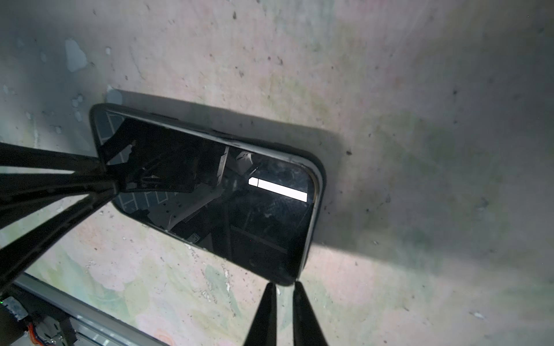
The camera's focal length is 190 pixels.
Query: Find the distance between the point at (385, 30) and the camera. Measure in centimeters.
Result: 7.7 cm
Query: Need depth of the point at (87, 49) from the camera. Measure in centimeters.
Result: 12.2 cm
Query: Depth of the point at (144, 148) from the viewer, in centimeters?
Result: 12.5 cm
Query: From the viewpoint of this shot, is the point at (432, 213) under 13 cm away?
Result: Yep
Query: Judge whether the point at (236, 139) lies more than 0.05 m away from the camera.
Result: Yep
